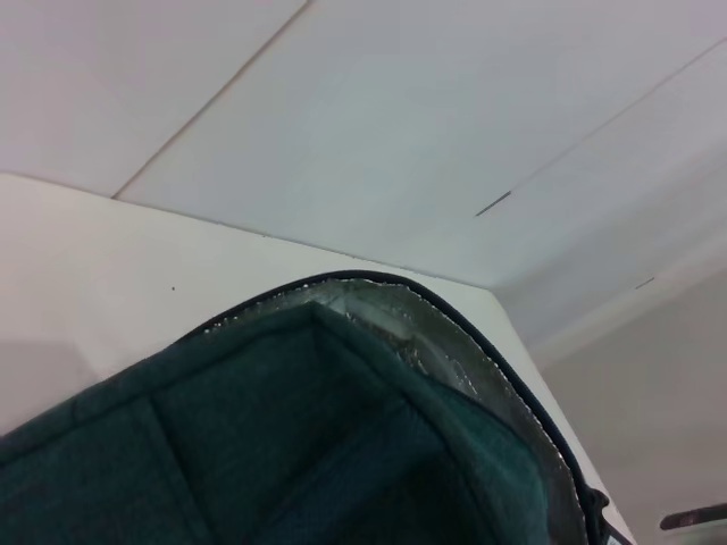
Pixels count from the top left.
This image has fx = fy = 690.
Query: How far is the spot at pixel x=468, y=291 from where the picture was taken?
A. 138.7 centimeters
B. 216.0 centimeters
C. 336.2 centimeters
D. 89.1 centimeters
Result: D.
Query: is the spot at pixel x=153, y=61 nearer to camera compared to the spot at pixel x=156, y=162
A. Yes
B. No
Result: A.
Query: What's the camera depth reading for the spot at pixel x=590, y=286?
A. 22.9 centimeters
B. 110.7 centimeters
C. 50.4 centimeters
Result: B.
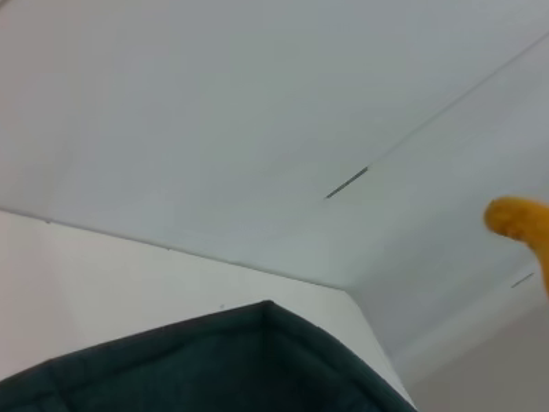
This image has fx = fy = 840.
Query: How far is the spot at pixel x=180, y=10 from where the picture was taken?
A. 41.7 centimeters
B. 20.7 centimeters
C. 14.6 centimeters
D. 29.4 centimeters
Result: A.
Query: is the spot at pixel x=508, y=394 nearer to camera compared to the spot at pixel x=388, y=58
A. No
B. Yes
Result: A.
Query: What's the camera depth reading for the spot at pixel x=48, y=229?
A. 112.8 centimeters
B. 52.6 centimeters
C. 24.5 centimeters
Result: B.
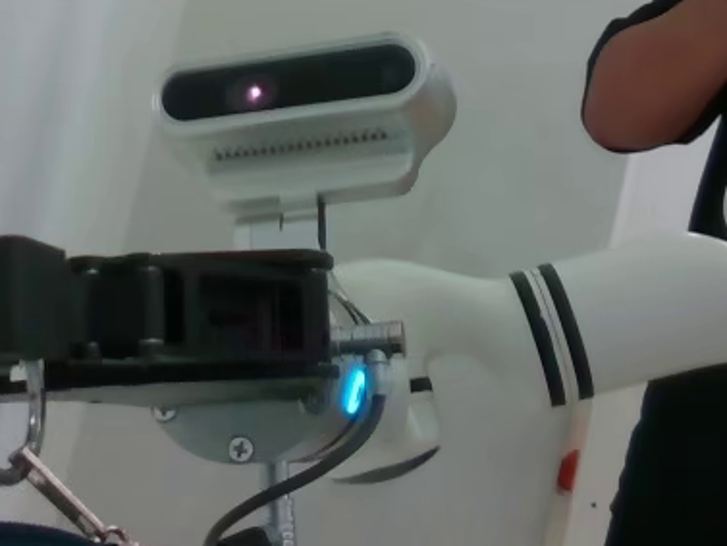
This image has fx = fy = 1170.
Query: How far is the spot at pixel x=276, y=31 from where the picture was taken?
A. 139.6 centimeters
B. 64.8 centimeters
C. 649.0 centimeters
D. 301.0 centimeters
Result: A.
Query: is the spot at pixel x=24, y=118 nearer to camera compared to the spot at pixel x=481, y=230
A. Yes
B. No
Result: A.
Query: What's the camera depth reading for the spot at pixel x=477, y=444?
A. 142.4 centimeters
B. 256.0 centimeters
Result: A.
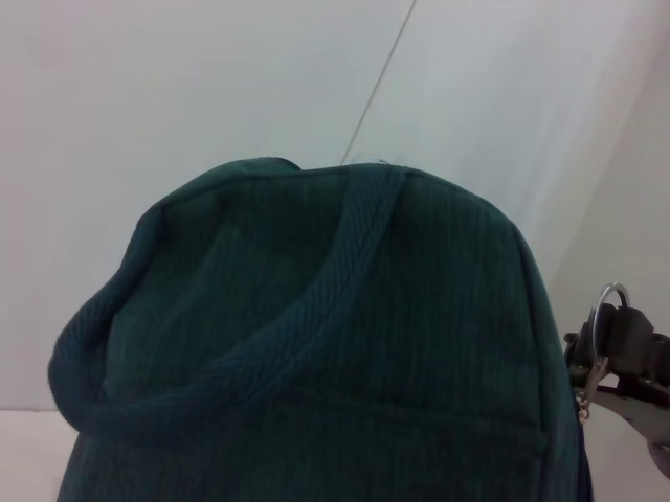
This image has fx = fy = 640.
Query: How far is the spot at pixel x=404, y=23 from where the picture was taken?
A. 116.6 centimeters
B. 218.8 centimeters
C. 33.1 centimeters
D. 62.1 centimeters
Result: D.
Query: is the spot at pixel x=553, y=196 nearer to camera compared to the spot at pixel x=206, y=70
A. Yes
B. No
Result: B.
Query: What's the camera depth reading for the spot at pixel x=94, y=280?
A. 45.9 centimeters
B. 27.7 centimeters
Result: A.
